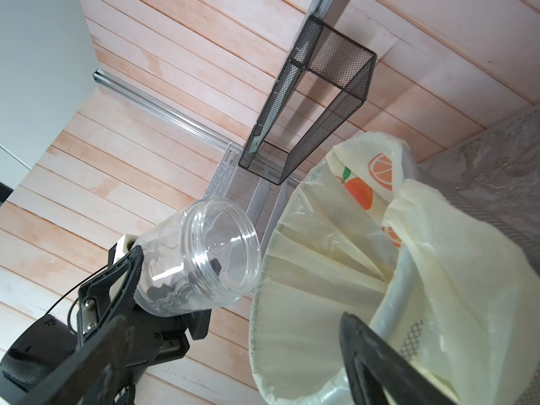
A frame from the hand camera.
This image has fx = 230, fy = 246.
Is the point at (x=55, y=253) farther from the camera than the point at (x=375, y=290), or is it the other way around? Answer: The point at (x=55, y=253)
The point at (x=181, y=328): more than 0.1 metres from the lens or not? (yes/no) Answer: Yes
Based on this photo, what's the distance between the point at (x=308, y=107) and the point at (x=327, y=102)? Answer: 0.049 metres
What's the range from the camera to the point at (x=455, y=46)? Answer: 0.416 metres
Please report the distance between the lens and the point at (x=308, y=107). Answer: 0.599 metres
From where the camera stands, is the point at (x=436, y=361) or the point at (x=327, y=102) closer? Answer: The point at (x=436, y=361)
